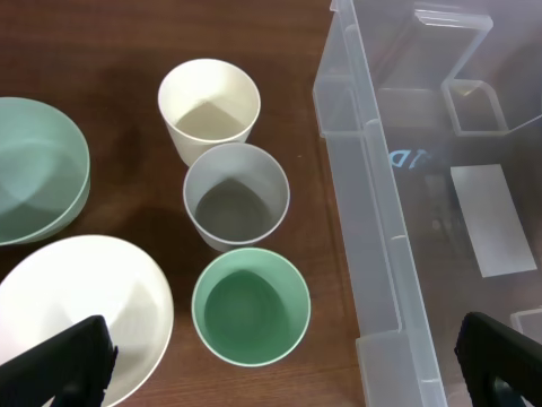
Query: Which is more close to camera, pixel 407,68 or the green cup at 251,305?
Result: The green cup at 251,305
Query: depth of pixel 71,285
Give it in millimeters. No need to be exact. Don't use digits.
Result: Two hundred ninety-five millimetres
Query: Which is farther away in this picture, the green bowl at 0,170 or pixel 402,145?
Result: Pixel 402,145
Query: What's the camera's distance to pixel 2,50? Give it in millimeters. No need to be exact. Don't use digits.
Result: Three hundred sixty-six millimetres
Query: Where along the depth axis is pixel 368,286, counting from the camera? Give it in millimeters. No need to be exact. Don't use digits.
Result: Two hundred eighty-nine millimetres
